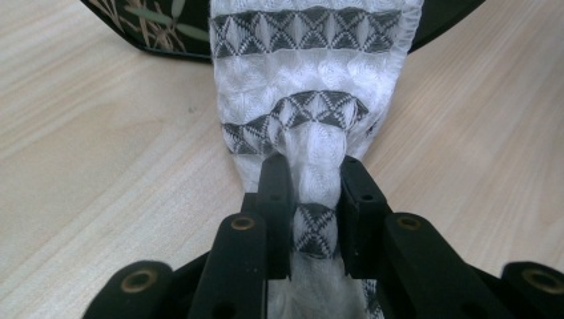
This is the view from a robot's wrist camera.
What distance separates the surface at (534, 146) from the camera?
6.4 inches
What distance separates the surface at (280, 105) from the camera?
3.3 inches
What distance separates the surface at (216, 190) from the camera?
5.0 inches
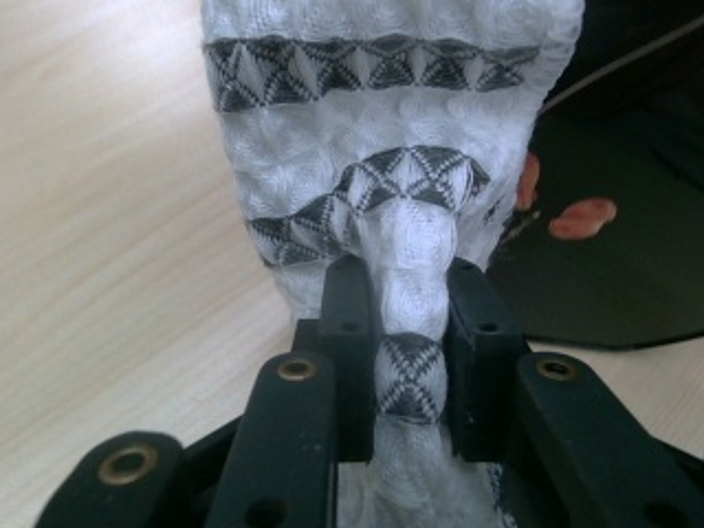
What distance separates the surface at (300, 309) from the camera?
4.7 inches
What distance separates the surface at (181, 115) from the camera?
10.0 inches
What distance separates the surface at (247, 333) from the camera?
8.0 inches
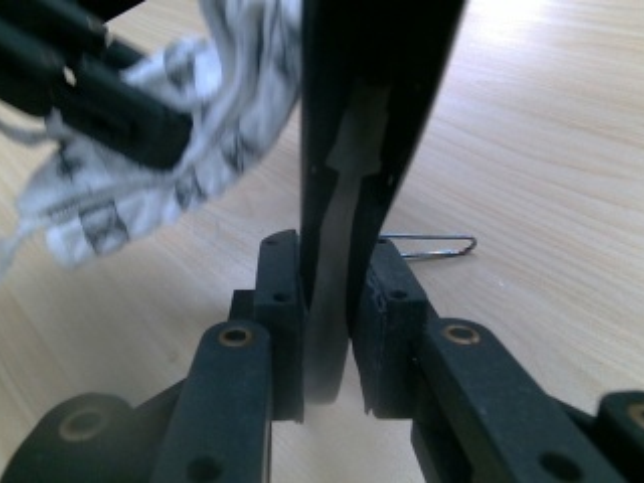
What distance separates the surface at (634, 71) from the camera?
11.9 inches
What distance separates the surface at (494, 184) from the camera?
10.0 inches
What distance separates the surface at (91, 127) from the camera?
5.3 inches
